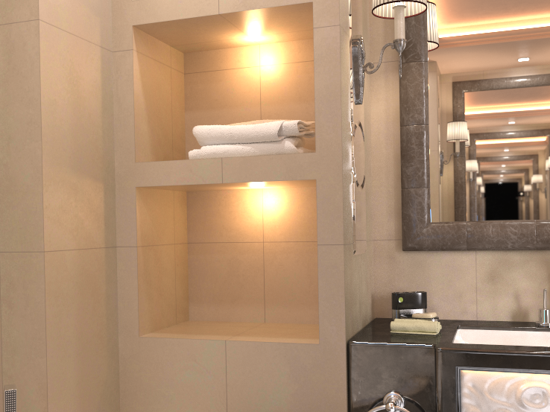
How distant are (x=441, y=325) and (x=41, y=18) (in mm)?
1546

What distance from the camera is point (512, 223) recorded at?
2222mm

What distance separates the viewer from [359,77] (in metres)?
2.14

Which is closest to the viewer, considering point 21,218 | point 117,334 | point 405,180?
point 21,218

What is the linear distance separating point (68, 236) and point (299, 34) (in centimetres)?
104

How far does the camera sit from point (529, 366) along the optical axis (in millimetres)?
1719

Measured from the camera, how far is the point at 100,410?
2.04 meters

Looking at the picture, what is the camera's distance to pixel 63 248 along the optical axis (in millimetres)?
1896

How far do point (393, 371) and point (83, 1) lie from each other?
1443 millimetres

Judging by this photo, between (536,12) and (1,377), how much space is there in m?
2.03

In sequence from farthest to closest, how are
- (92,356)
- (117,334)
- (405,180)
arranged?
(405,180) > (117,334) > (92,356)

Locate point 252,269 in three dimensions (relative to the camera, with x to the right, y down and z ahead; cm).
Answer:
(-8, 23, 241)

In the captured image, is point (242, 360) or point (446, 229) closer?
point (242, 360)

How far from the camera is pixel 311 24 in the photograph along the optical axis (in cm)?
220

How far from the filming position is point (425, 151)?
91.2 inches

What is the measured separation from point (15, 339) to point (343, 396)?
95 centimetres

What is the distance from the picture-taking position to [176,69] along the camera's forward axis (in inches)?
96.9

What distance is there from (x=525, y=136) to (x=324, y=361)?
102cm

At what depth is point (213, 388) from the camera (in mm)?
2046

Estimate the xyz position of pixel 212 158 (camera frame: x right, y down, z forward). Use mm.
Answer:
(-194, -148, 2064)

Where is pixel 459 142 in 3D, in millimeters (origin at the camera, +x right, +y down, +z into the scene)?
(636, -218, 2295)

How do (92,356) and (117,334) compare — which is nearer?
(92,356)

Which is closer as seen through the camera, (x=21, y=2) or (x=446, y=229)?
(x=21, y=2)
